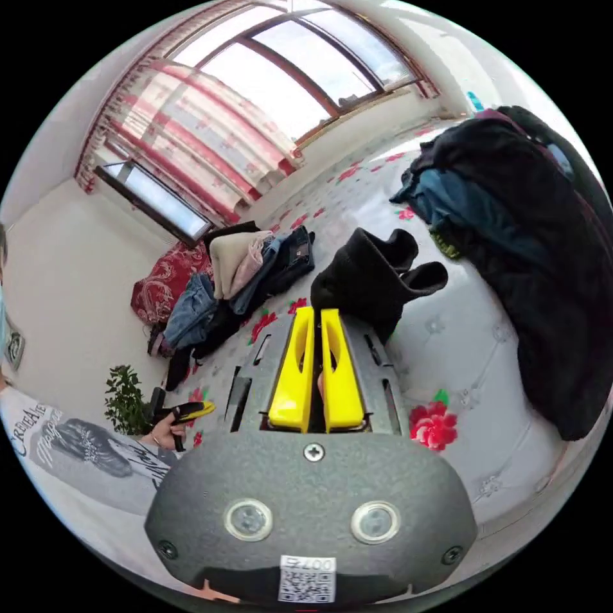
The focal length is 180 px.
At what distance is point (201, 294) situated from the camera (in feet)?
3.022

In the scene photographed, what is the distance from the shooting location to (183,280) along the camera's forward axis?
4.922ft

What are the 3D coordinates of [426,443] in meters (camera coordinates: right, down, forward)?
(0.215, 0.240, 0.218)

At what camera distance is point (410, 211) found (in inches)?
22.56

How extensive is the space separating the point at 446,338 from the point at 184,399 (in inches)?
55.79

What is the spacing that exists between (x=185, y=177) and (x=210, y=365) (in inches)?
80.34

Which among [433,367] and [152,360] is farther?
[152,360]

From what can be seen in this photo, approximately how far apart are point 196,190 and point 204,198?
142mm

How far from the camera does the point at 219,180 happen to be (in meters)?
1.584

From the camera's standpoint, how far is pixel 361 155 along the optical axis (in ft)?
4.526

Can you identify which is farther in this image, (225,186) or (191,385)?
(225,186)

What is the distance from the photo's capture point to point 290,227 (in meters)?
1.355

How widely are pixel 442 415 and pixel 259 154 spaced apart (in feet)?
7.345

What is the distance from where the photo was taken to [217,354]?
0.948 metres

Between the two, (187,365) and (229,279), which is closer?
(229,279)

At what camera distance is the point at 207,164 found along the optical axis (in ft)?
4.573

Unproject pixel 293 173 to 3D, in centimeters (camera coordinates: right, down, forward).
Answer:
(-13.5, -140.6, 160.2)
